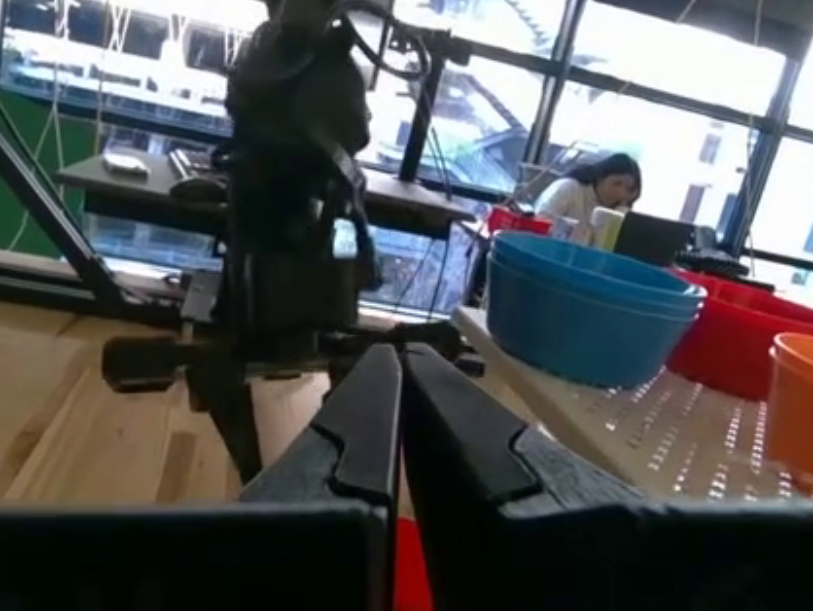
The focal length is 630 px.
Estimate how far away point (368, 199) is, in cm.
122.9
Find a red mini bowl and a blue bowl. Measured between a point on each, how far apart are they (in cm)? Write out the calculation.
Red mini bowl: at (718, 357), depth ≈ 37.2 cm
Blue bowl: at (594, 341), depth ≈ 32.4 cm
Offset in the image plane ≈ 9.5 cm
Depth offset = 37.2 − 32.4 = 4.8 cm
Total distance = √(offset in the image plane² + depth offset²) = √(9.5² + 4.8²) = 10.6 cm
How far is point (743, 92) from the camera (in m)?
3.55
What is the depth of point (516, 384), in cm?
33.4
